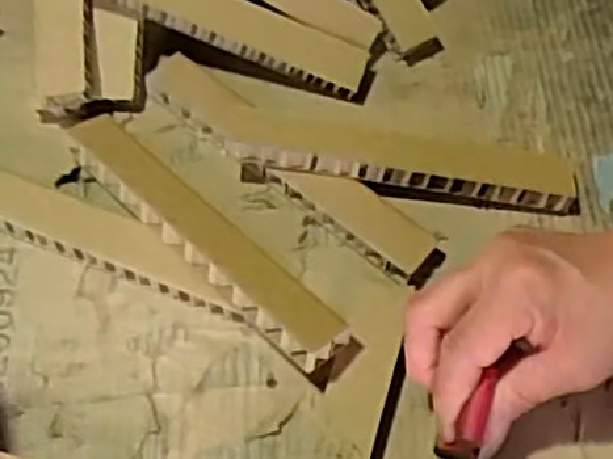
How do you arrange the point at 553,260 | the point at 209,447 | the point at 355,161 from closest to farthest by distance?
the point at 553,260
the point at 209,447
the point at 355,161

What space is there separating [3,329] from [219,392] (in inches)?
4.67

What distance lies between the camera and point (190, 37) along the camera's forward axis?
529mm

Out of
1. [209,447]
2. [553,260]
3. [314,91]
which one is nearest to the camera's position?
[553,260]

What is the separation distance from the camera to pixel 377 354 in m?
0.455

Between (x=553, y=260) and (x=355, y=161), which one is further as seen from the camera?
(x=355, y=161)

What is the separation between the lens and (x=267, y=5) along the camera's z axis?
53.6cm

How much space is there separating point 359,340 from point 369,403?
3.3 cm

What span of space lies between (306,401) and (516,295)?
0.132 m

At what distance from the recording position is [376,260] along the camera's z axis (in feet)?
1.615

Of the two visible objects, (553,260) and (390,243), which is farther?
(390,243)

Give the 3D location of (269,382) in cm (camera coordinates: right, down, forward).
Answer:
(-1.9, 7.8, 46.4)

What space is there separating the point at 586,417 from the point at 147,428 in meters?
0.222

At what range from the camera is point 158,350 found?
471mm

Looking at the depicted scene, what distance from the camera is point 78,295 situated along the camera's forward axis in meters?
0.487

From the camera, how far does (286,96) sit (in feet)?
1.766

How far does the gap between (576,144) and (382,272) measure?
6.03 inches

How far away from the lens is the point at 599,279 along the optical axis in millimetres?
387

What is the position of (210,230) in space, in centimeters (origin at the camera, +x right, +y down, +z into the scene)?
(-5.0, 0.0, 46.9)

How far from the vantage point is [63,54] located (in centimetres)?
51.6

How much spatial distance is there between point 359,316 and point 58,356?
156 mm

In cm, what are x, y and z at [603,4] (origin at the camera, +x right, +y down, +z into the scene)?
(20.2, -15.3, 58.8)
